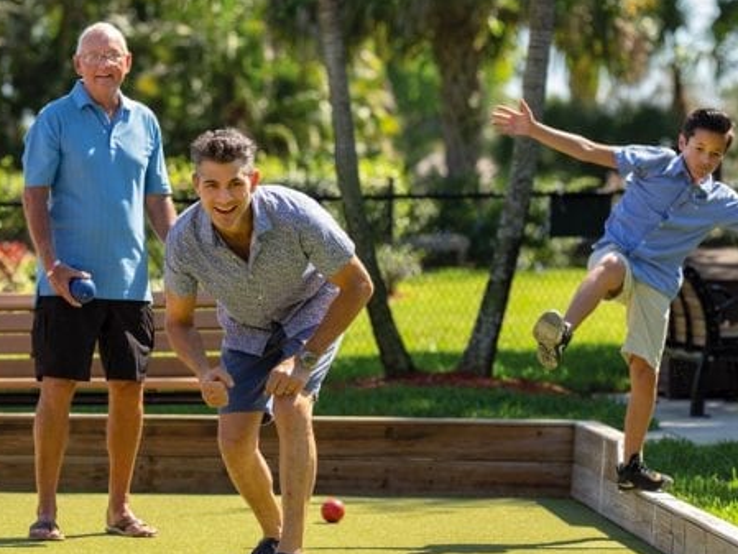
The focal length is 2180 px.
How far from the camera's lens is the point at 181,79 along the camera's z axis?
3748 cm

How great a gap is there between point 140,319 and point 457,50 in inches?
1054

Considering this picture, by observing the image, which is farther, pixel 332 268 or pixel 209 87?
pixel 209 87

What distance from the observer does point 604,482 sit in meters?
8.93

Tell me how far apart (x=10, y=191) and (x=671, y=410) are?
14.1 metres

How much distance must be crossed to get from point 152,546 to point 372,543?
83 centimetres

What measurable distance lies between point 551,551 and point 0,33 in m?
31.4

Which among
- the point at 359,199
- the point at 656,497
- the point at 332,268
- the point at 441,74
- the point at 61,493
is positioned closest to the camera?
the point at 332,268

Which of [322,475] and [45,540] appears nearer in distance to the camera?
[45,540]

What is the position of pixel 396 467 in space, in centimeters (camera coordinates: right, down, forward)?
(12, 84, 965)

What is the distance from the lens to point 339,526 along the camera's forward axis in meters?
8.66

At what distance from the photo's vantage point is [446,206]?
95.4ft

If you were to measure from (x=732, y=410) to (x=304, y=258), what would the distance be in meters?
6.59

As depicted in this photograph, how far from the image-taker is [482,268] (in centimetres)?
2897

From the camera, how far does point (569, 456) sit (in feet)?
31.3

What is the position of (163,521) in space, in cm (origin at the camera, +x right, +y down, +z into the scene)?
(-83, 99, 875)

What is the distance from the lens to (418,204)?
29738mm

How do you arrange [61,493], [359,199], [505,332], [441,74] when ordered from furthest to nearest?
1. [441,74]
2. [505,332]
3. [359,199]
4. [61,493]

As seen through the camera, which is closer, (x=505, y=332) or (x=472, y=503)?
(x=472, y=503)

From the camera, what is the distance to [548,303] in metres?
23.5

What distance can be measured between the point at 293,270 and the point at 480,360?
24.6 feet

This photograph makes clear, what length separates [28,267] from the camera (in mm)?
18838

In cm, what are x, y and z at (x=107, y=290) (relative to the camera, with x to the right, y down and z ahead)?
(-98, 5, 816)
